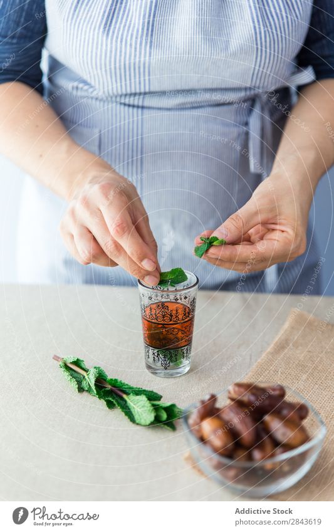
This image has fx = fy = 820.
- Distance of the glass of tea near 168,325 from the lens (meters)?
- About 0.834 m from the camera.
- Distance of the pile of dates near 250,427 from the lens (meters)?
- About 0.688 m from the camera.
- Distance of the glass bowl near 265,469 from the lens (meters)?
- About 0.677 m from the camera.
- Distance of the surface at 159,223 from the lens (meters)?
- About 1.039 m from the camera.
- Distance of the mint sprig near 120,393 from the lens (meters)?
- About 0.798 m from the camera.
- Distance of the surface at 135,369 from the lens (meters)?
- About 0.867 m from the camera.
